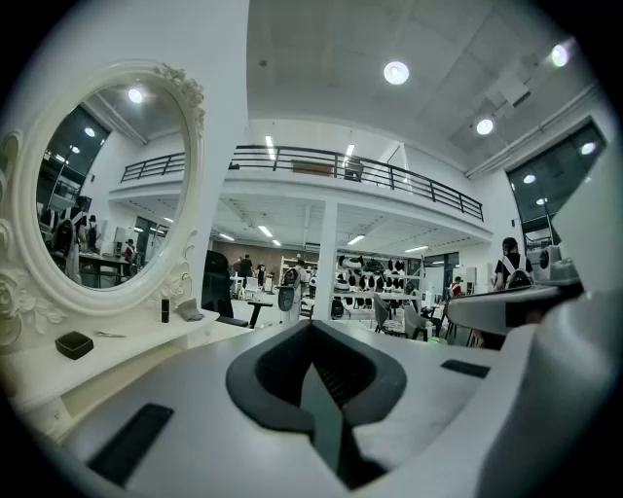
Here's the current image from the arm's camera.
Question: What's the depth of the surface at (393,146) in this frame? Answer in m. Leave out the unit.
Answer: 3.5

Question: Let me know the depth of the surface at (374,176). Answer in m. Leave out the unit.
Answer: 2.8

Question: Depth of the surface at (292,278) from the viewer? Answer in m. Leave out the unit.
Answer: 2.4

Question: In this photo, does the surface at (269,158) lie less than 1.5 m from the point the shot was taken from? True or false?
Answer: false

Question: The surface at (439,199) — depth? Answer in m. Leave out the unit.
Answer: 2.8

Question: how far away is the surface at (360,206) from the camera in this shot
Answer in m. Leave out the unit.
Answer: 2.5

